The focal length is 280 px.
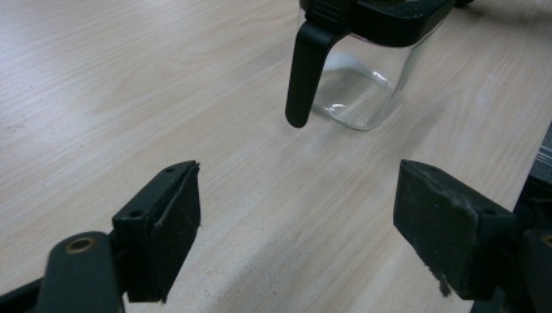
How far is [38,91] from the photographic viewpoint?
20.7 cm

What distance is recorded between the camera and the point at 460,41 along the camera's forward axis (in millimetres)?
276

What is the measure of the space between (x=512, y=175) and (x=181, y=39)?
276 millimetres

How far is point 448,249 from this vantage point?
73 mm

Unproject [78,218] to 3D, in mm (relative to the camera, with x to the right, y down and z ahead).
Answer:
(-106, 33, 150)

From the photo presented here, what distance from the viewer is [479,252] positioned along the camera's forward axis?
0.212 ft

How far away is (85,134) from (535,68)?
37.2 cm

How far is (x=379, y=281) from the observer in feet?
0.452

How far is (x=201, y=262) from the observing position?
139 mm

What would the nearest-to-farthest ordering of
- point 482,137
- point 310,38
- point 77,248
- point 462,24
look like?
1. point 77,248
2. point 310,38
3. point 482,137
4. point 462,24

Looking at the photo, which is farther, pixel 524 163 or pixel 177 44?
pixel 177 44

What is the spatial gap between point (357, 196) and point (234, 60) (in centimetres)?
15.3

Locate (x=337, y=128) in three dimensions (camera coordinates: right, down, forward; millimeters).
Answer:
(43, -20, 198)

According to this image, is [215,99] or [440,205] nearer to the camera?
[440,205]

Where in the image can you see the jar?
(361, 85)

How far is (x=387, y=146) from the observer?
190mm

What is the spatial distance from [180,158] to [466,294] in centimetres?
15.5

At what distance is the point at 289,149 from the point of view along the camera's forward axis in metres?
0.185
